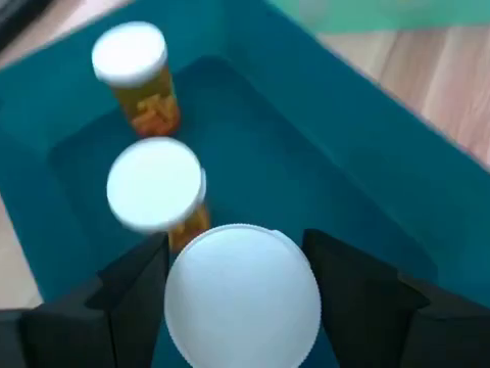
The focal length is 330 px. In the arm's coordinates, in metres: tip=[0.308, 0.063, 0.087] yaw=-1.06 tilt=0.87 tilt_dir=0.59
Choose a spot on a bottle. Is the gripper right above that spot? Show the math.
Bottle: pixel (242, 294)
Going straight down, the gripper lands at: (234, 245)
Gap right in the image ≈ 0.001 m
Gap up in the image ≈ -0.018 m
Image right, in the arm's axes = (cos(yaw), sin(yaw)) = (cos(-1.06), sin(-1.06)) = (0.489, -0.872)
Image up, in the arm's axes = (-sin(yaw), cos(yaw)) = (0.872, 0.489)
Move = gap right × image right + gap up × image up = 0.001 × (0.489, -0.872) + (-0.018) × (0.872, 0.489) = (-0.015, -0.010) m
Goal = tip + move = (0.308, 0.063) + (-0.015, -0.010) = (0.293, 0.053) m
Length of the move = √((-0.015)² + (-0.010)²) = 0.018 m
Lined up (within 0.02 m)? 0.018 < 0.02, so yes
